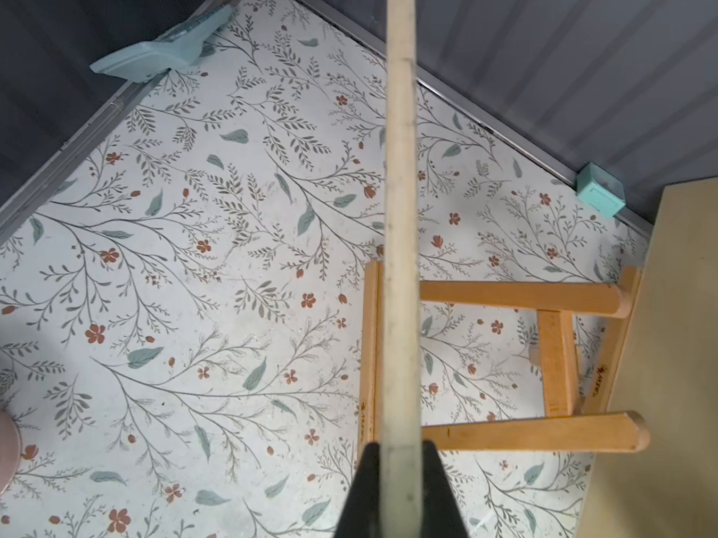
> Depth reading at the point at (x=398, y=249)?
Depth: 8.0cm.
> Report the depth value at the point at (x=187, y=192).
I'd estimate 43.1cm.
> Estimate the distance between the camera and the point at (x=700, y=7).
I'd estimate 29.7cm.
